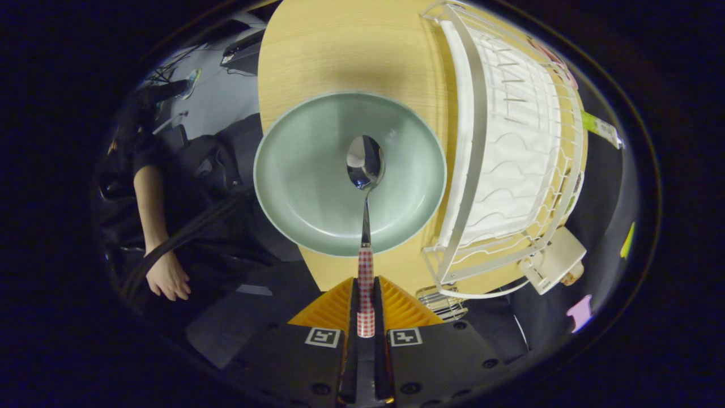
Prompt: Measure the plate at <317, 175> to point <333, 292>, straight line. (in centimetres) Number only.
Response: 15.3

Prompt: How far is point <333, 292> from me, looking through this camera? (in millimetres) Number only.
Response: 111

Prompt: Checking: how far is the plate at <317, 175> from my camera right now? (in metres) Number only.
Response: 0.211

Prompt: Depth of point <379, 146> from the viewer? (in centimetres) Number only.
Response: 18.8

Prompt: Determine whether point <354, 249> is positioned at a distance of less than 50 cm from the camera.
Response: yes

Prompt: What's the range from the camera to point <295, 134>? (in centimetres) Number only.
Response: 17.1

